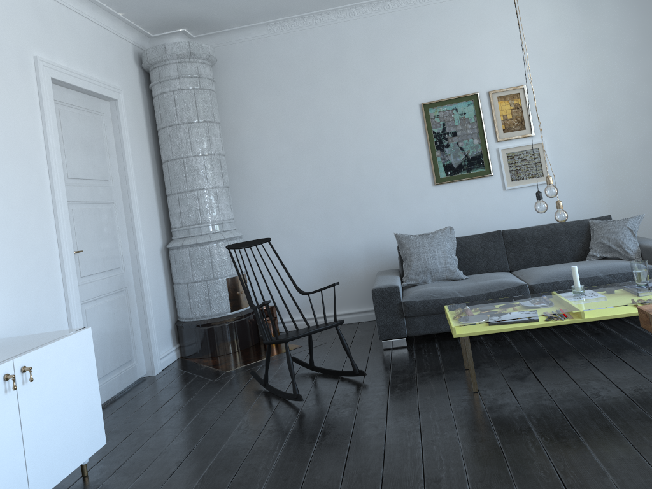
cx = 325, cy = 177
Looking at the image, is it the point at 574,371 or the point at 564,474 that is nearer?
the point at 564,474

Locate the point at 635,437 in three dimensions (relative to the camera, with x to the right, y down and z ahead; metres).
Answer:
(1.31, 1.10, 2.37)

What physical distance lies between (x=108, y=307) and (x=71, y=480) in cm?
160

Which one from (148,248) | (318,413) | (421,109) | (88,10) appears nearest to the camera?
(318,413)

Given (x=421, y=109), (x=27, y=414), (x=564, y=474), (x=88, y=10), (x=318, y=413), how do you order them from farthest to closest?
(x=421, y=109), (x=88, y=10), (x=318, y=413), (x=27, y=414), (x=564, y=474)

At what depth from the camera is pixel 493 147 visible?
5.41 meters

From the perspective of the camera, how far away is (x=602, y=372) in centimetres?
318

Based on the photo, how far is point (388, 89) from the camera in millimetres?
5566

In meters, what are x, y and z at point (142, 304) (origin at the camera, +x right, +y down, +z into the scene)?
(-1.54, 1.06, 4.71)

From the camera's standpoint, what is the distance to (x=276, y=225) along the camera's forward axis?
5.68m

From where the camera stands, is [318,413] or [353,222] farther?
[353,222]

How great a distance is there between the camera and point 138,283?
4.73m

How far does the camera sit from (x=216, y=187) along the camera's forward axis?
5.26 metres

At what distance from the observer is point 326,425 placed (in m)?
3.03

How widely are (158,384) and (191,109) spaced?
2402 millimetres

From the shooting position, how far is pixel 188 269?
5086 millimetres

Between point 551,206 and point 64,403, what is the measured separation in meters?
4.37

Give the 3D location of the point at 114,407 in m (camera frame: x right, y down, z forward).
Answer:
(-1.50, 1.62, 3.97)

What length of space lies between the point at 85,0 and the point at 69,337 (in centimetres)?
285

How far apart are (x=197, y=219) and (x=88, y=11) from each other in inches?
78.2

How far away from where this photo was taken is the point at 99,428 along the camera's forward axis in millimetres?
2900

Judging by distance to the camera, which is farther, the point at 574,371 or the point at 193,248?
the point at 193,248

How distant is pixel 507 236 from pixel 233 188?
270cm
